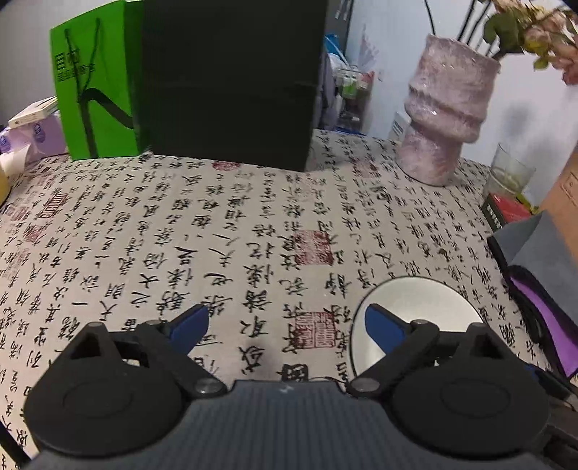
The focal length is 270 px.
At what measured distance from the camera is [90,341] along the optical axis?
0.251 ft

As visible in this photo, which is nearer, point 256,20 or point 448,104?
point 256,20

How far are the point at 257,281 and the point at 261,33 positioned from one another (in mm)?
294

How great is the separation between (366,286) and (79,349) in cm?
24.6

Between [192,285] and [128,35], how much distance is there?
1.263 ft

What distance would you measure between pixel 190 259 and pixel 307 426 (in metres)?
0.243

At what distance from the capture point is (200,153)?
0.396 meters

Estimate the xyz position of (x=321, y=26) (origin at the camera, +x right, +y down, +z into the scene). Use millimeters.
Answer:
(40, -253, 244)

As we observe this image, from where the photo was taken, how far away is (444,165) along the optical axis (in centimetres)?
39.0

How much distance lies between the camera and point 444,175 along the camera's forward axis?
0.403 metres

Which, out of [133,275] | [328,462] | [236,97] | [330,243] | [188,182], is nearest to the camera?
[328,462]

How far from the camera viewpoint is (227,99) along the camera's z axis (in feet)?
1.078

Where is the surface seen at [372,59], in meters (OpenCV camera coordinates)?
(0.627, -1.337, 1.598)

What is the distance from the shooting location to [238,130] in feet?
1.183

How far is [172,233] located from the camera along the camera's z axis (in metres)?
0.288

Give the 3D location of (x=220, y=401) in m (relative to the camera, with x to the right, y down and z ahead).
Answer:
(-0.016, 0.038, 0.055)

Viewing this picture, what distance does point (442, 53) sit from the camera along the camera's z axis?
27.2cm

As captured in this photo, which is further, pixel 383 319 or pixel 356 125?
pixel 356 125

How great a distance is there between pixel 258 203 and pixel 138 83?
0.299 meters

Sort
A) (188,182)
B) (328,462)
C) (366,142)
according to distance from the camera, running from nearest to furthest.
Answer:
(328,462)
(188,182)
(366,142)

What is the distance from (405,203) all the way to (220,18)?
1.198 ft

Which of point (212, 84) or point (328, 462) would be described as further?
point (212, 84)

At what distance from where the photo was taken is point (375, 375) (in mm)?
66
